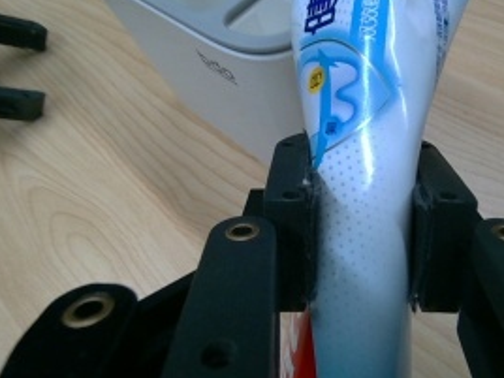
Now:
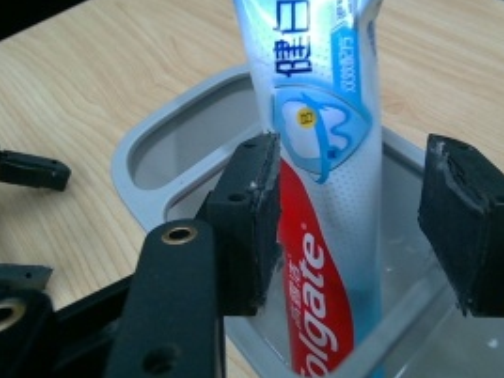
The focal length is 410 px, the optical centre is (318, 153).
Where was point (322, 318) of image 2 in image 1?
moved
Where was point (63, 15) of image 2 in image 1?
out of view
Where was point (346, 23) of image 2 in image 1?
moved
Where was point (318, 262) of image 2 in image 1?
moved
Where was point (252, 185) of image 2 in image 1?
on the gripper
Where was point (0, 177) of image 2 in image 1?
out of view
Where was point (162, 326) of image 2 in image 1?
on the gripper
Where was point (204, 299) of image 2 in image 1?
on the gripper
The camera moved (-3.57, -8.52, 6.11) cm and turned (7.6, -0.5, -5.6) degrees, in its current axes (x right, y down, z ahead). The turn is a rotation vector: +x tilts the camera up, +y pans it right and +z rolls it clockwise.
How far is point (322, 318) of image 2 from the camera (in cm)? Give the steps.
In image 1: it moved, so can't triangulate
Estimated depth ~ 12.4 cm
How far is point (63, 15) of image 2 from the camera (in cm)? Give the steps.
In image 1: out of view, so can't triangulate
Estimated depth ~ 43.6 cm
